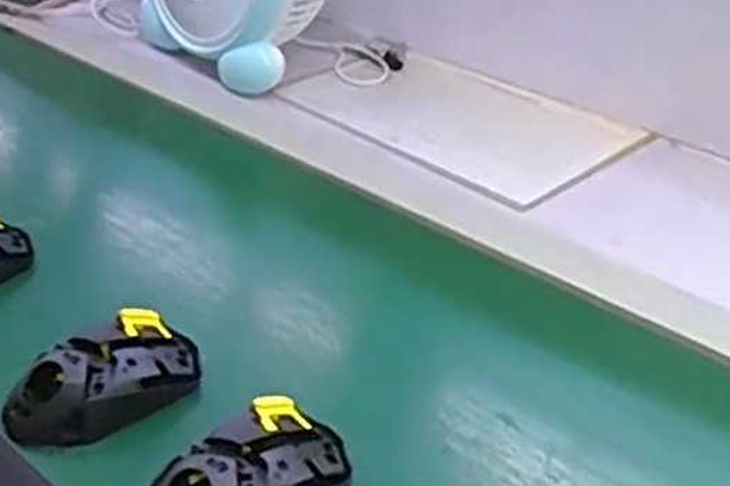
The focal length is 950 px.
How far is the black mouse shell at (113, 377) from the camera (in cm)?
55.5
